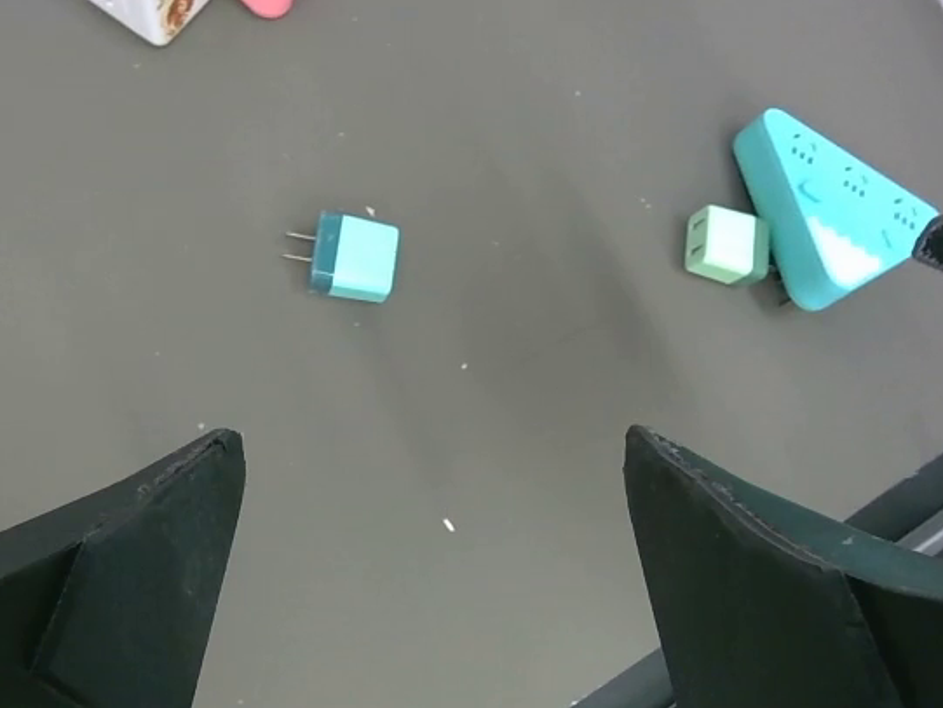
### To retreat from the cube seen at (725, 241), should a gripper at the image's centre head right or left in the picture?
left

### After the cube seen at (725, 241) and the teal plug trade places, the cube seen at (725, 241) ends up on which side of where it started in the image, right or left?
left

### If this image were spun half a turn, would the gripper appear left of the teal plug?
yes

